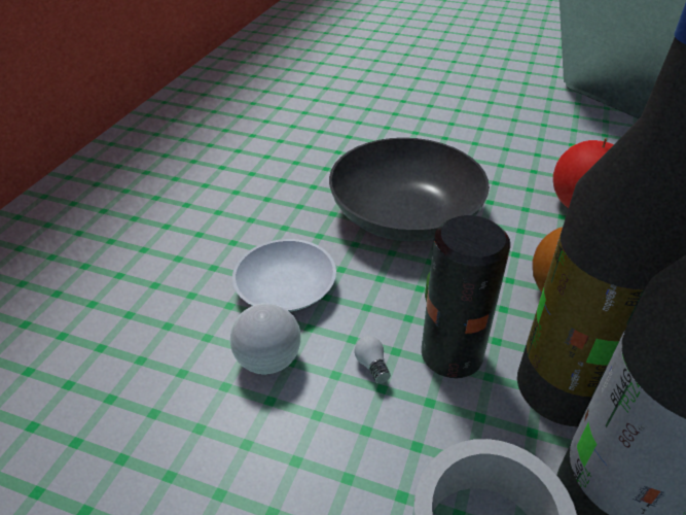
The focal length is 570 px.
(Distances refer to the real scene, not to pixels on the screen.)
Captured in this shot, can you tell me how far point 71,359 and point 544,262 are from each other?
41.3 cm

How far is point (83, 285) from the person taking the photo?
1.826 ft

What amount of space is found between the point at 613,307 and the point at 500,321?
6.74 inches

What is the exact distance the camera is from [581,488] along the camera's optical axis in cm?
35.7

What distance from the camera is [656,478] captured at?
30.3cm

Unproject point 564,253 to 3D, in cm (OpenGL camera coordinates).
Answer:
(14.1, 0.2, -35.9)

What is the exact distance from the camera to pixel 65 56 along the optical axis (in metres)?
0.681

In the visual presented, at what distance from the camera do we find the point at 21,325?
1.707 feet

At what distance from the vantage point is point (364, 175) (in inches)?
25.83

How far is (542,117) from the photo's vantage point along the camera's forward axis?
30.96 inches

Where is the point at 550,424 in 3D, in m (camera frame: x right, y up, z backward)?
(0.160, -0.129, -0.435)

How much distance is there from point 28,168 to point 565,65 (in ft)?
2.366

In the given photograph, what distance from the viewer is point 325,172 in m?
0.693

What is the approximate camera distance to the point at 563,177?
1.959 ft

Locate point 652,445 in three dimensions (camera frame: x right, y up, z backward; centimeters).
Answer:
(16.1, -9.7, -29.1)
